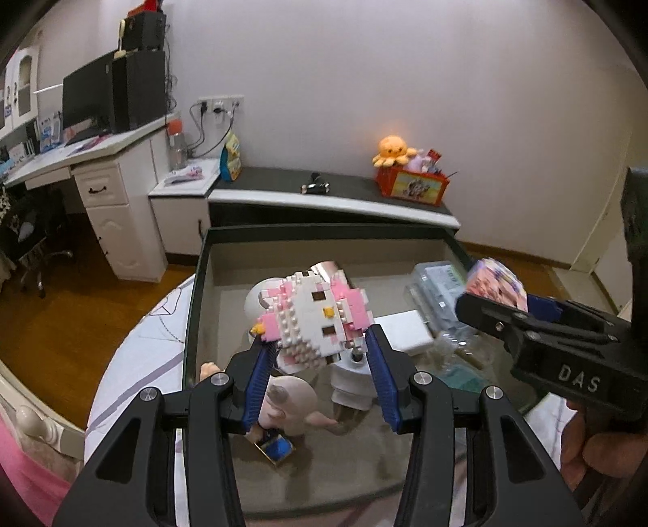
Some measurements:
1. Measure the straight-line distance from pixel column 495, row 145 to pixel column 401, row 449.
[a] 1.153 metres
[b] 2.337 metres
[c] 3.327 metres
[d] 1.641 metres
d
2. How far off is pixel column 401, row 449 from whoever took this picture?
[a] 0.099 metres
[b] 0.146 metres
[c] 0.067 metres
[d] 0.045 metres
b
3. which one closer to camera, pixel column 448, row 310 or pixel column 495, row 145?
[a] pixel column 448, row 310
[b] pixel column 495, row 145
a
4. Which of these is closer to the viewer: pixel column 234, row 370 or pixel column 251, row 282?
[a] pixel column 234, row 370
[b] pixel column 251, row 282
a
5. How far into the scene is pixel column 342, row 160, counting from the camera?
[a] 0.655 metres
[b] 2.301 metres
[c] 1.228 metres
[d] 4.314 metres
c
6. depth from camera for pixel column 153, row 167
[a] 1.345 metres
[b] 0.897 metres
b
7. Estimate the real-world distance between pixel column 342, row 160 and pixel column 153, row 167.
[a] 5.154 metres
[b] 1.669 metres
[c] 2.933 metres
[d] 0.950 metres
d
